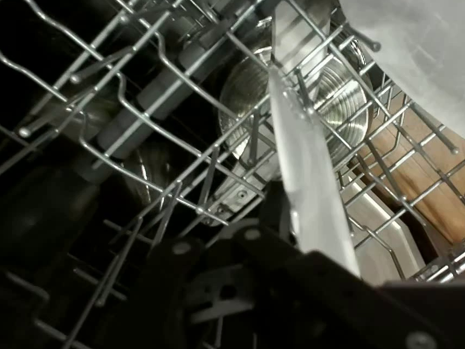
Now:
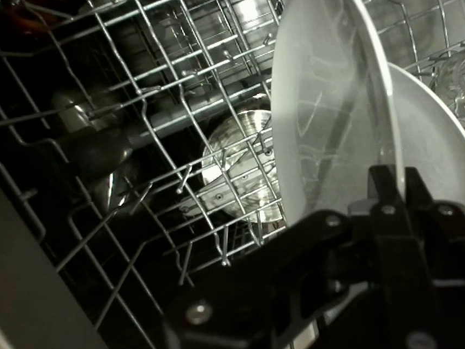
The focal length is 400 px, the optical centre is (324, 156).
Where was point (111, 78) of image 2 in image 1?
[27, 95]
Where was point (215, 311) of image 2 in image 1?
on the gripper
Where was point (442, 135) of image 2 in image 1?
out of view
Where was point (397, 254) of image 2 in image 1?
on the gripper
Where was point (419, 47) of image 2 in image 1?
out of view
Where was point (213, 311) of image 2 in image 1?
on the gripper
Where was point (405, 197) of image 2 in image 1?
on the gripper
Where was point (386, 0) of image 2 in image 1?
out of view
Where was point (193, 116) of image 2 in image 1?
[147, 119]
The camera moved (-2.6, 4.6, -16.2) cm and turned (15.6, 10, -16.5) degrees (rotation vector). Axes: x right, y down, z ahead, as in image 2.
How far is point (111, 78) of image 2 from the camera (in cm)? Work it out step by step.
Match in image 1: (27, 95)
Lens distortion: small
Corrected for the turn = (27, 95) rotated by (-15.6, -10, 16.5) degrees = (-64, 100)
Parallax in x = -64 - 111 = -175 px
Pixels from centre = -64 - 324 = -388 px
Depth = (focal length * move right - pixels from centre * move ahead) / parallax = (400 * (-2.6) - (-388) * (-16.2)) / (-175) = (-1040 - 6285.6) / (-175) = -7325.6 / (-175) = 41.9 cm
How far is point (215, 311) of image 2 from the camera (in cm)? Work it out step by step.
Match in image 1: it moves with the camera, so can't triangulate
Estimated depth: about 8.6 cm
